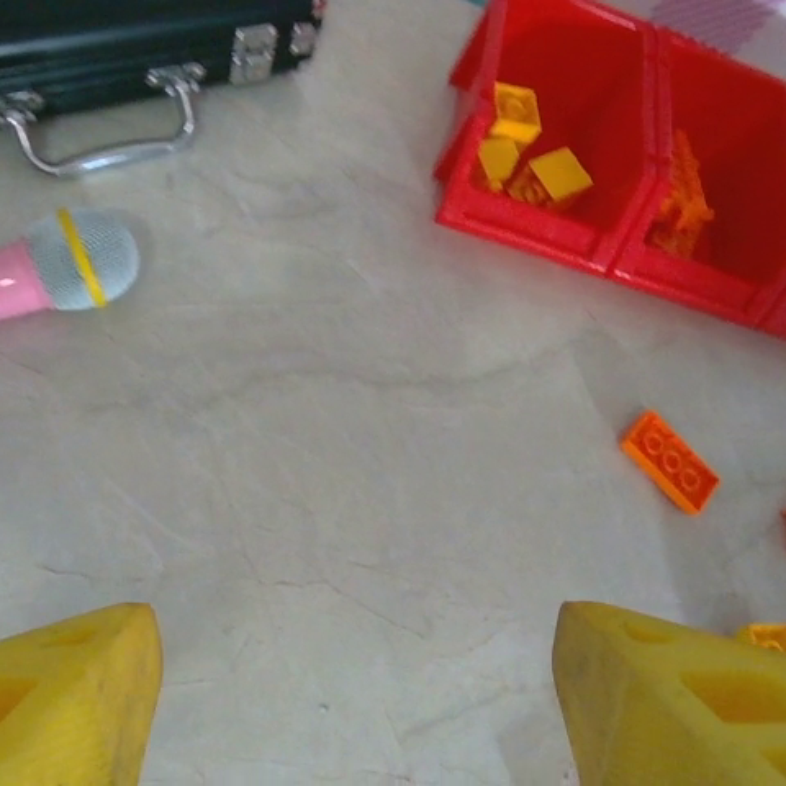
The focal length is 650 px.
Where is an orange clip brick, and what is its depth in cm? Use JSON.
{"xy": [652, 446], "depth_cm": 41.1}
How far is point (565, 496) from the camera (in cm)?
39.1
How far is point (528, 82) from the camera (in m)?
0.470
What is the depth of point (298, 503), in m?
0.346
